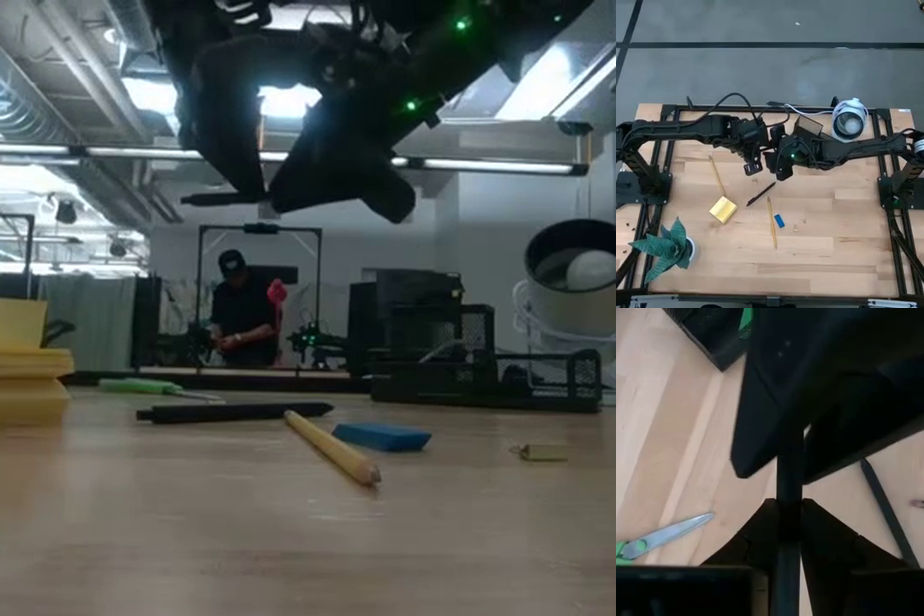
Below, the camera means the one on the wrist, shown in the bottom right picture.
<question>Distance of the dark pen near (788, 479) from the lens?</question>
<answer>It's about 0.102m away.</answer>
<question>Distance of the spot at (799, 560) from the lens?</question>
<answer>It's about 0.100m away.</answer>
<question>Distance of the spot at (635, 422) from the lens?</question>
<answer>It's about 0.299m away.</answer>
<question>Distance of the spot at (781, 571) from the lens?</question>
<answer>It's about 0.097m away.</answer>
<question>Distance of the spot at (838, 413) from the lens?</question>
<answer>It's about 0.107m away.</answer>
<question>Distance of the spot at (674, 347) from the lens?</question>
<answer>It's about 0.307m away.</answer>
